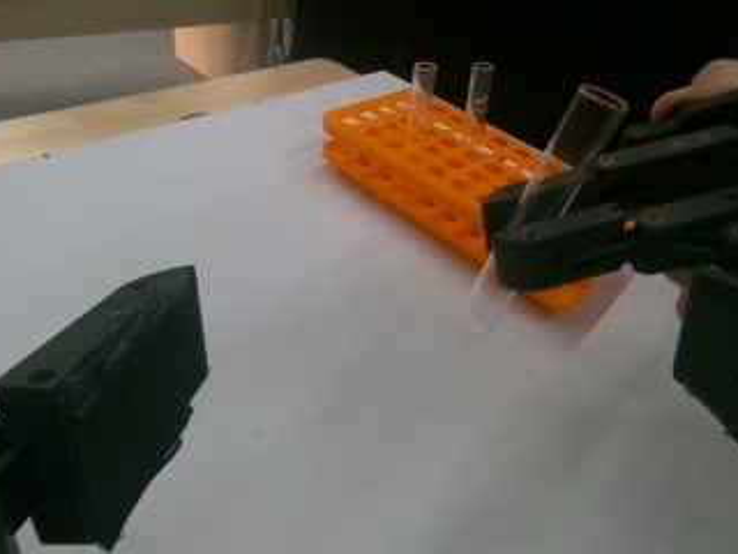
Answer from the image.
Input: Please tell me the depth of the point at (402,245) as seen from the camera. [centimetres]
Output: About 37.1 cm.
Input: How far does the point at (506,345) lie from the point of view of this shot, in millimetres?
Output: About 314 mm.
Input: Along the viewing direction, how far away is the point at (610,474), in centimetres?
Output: About 25.7 cm.
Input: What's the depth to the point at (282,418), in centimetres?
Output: About 25.2 cm.
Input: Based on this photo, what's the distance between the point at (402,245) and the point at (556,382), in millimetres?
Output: About 144 mm.
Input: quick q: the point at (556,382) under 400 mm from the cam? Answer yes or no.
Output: Yes.
